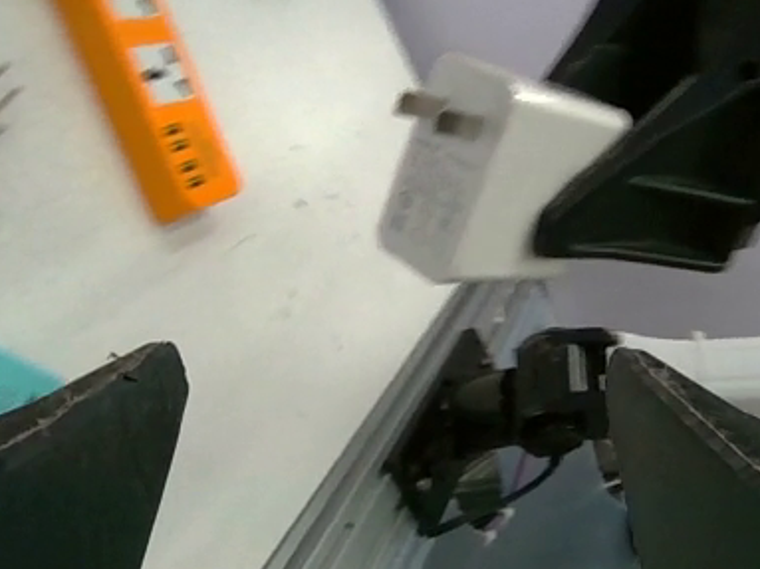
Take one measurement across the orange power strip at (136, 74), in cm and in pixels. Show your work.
Actual size ≈ 5.5 cm
Opposite edges: (97, 91), (185, 53)
Size in pixels = √((185 - 97)² + (91 - 53)²) = 96 px
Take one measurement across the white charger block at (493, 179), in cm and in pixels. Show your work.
Actual size ≈ 5.5 cm
Opposite edges: (460, 279), (526, 80)
Size in pixels = √((526 - 460)² + (279 - 80)²) = 210 px
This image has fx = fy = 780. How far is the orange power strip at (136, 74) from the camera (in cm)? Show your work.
Depth = focal length · actual size / size in pixels = 780 · 5.5 / 96 = 44.7 cm
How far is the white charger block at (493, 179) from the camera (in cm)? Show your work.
Depth = focal length · actual size / size in pixels = 780 · 5.5 / 210 = 20.4 cm
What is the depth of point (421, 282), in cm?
68.3
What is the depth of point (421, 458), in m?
0.590
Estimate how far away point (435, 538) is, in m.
0.595
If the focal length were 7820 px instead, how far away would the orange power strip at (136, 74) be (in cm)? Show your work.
Depth = focal length · actual size / size in pixels = 7820 · 5.5 / 96 = 448.0 cm
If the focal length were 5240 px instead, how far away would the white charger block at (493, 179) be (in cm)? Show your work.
Depth = focal length · actual size / size in pixels = 5240 · 5.5 / 210 = 137.2 cm
